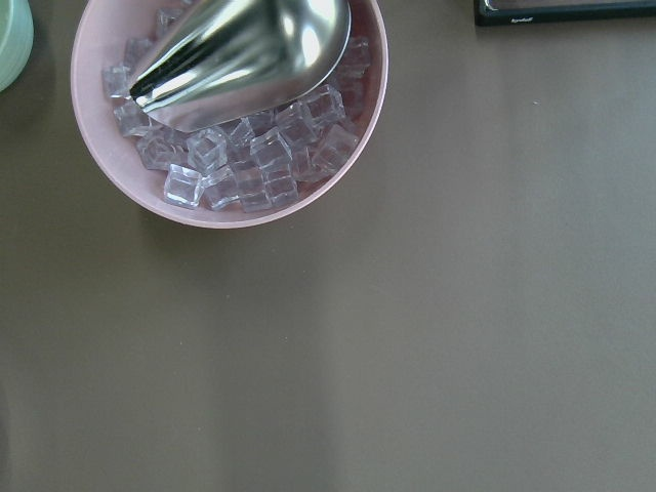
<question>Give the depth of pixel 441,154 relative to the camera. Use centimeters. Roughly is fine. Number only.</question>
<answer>37</answer>
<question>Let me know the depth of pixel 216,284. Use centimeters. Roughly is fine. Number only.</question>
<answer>38</answer>
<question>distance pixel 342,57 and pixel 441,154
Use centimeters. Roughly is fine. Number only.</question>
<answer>11</answer>
